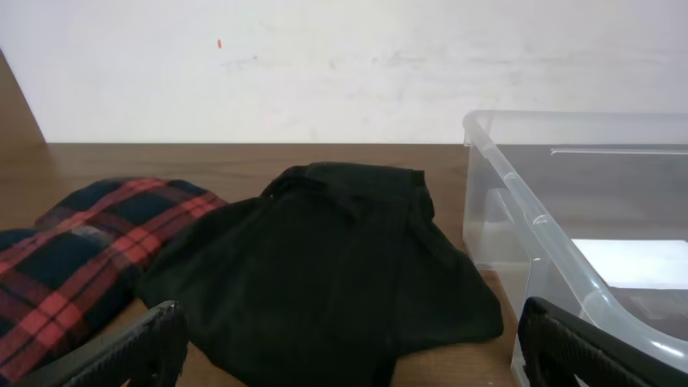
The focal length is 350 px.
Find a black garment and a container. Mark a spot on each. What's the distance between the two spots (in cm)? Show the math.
Black garment: pixel (318, 278), depth ≈ 27.5 cm
Container: pixel (576, 191), depth ≈ 37.7 cm
Gap in the image plane ≈ 28.2 cm
Depth gap = 37.7 − 27.5 = 10.2 cm
Straight-line distance = √(gap in the image plane² + depth gap²) = √(28.2² + 10.2²) = 30.0 cm
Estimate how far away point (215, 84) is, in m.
0.562
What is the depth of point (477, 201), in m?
0.342
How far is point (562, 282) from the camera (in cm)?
19.9
